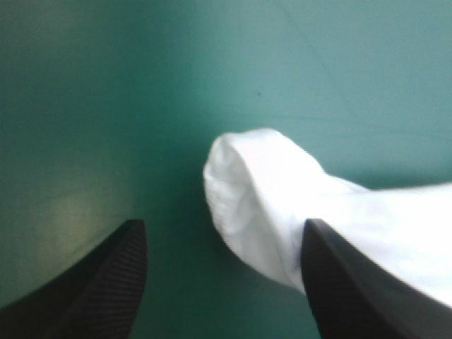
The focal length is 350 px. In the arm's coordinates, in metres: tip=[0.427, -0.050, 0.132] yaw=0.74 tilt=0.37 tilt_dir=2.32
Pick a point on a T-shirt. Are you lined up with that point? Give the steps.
T-shirt: pixel (261, 191)
Where the gripper would land: (227, 231)
Error right in the image: about 0.013 m
Error up in the image: about 0.016 m
Image right, in the arm's axes = (cos(yaw), sin(yaw)) = (cos(0.74), sin(0.74)) = (0.738, 0.674)
Image up, in the arm's axes = (-sin(yaw), cos(yaw)) = (-0.674, 0.738)
Move = error right * image right + error up * image up = 0.013 * (0.738, 0.674) + 0.016 * (-0.674, 0.738) = (-0.001, 0.021) m
Goal = tip + move = (0.427, -0.050) + (-0.001, 0.021) = (0.426, -0.029) m
Length of the move = sqrt((-0.001)^2 + 0.021^2) = 0.021 m
Lined up (within 0.02 m)? 0.021 >= 0.02, so no
